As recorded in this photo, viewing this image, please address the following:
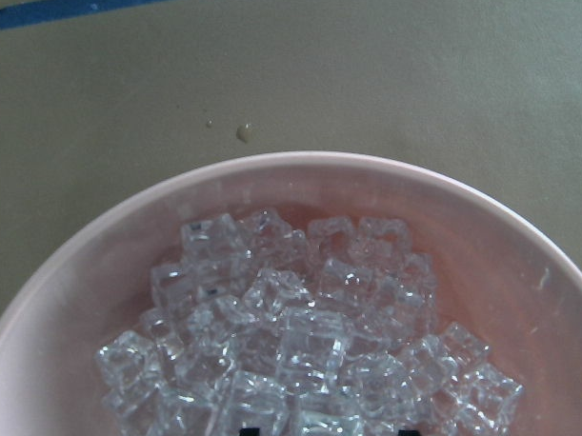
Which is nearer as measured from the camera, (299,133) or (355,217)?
(355,217)

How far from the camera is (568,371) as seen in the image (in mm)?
151

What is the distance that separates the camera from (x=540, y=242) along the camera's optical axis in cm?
12.9

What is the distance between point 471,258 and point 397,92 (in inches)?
3.69

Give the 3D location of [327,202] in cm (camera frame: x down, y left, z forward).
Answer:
(-0.6, -1.4, 16.7)

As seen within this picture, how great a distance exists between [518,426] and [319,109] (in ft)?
0.528

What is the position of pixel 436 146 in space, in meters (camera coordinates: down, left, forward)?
(-0.036, -0.072, 0.218)

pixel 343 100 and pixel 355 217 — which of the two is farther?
pixel 343 100

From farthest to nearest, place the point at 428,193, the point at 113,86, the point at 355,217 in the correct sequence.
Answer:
the point at 113,86 → the point at 355,217 → the point at 428,193

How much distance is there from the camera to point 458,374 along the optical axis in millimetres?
181

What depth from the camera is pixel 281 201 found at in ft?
0.557

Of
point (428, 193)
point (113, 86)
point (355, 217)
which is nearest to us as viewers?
point (428, 193)

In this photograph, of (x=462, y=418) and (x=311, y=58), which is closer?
(x=462, y=418)

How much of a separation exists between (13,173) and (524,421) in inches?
9.83

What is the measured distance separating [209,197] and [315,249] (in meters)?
0.052

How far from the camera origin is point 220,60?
0.690 feet

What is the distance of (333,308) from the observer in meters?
0.177

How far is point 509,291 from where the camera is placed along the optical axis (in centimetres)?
15.8

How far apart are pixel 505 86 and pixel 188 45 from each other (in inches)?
6.14

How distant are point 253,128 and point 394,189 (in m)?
0.094

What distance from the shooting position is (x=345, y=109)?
0.214 m

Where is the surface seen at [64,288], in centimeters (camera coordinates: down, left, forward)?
(2.2, 7.1, 13.9)

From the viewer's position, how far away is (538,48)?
0.706 feet
